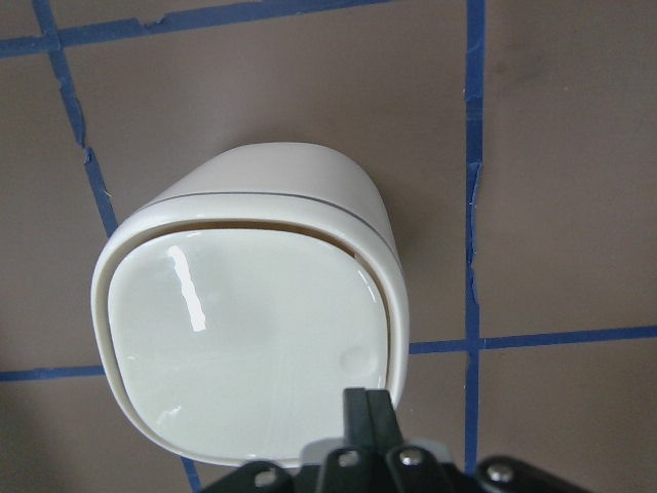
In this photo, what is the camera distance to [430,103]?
0.918ft

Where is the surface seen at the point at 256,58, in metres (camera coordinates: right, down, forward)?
(-0.045, -0.107, 0.273)

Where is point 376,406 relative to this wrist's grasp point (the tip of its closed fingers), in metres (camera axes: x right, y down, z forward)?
(0.002, -0.011, -0.016)

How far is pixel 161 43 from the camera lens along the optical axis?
0.272 m

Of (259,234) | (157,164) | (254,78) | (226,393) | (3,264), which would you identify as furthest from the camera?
(3,264)

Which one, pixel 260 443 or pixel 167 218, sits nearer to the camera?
pixel 167 218

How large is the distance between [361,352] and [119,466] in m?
0.345

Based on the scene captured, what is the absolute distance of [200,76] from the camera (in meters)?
0.278

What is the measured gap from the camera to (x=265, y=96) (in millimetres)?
282

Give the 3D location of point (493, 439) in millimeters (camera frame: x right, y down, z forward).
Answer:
(130, 160, 388)

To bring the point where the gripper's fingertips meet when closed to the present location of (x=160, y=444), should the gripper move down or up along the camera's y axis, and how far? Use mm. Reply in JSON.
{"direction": "down", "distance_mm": 31}

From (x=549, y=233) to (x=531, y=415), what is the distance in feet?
0.517

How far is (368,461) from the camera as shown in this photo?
0.112 meters

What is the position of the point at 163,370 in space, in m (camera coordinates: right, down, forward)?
(-0.071, 0.052, 0.196)

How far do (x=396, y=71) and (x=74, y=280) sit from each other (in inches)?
10.41

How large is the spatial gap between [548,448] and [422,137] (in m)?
0.283

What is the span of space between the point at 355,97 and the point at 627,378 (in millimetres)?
292

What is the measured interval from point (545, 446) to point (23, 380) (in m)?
0.430

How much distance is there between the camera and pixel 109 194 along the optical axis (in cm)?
31.1

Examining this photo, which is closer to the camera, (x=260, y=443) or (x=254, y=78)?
(x=260, y=443)

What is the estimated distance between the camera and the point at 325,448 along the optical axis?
0.614 ft

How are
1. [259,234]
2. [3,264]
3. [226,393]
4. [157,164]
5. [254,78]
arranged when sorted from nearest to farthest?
[259,234], [226,393], [254,78], [157,164], [3,264]

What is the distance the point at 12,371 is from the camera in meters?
0.380

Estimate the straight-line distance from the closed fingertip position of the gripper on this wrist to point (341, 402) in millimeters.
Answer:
42

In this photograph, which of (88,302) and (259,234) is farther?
(88,302)

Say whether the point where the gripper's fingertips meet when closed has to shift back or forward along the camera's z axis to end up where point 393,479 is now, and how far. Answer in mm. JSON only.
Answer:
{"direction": "back", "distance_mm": 54}

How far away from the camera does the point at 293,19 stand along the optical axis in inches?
10.37
